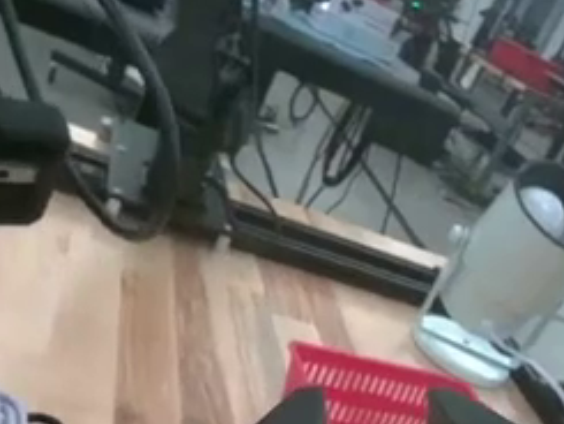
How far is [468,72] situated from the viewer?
506.7cm

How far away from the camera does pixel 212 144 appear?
693 millimetres

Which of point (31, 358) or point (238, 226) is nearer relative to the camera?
point (31, 358)

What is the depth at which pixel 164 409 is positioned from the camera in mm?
470

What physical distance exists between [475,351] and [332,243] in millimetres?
192

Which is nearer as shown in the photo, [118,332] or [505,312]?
[118,332]

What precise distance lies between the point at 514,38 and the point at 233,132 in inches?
184.79

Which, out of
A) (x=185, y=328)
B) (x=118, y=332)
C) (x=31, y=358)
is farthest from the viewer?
(x=185, y=328)

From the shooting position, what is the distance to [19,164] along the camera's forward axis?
1.093ft

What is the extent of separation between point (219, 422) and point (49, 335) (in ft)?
0.410

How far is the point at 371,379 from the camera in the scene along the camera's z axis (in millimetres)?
521

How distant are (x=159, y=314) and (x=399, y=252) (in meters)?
0.388

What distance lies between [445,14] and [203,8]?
4.629 m

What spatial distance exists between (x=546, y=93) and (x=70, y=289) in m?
4.824

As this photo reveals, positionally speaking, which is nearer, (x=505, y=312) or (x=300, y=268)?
(x=505, y=312)

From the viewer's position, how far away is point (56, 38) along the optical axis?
1.099 m

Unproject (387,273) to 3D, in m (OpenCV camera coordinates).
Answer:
(0.115, 0.067, 0.802)

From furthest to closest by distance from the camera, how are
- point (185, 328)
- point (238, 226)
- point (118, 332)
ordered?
1. point (238, 226)
2. point (185, 328)
3. point (118, 332)

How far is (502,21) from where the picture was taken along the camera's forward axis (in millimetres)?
5010

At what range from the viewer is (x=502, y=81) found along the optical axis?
4.988 metres

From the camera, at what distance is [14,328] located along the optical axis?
48.0 cm

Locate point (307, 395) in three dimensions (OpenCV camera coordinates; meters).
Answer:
(0.004, 0.025, 0.101)

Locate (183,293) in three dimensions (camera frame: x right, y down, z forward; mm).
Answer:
(-80, 68, 612)
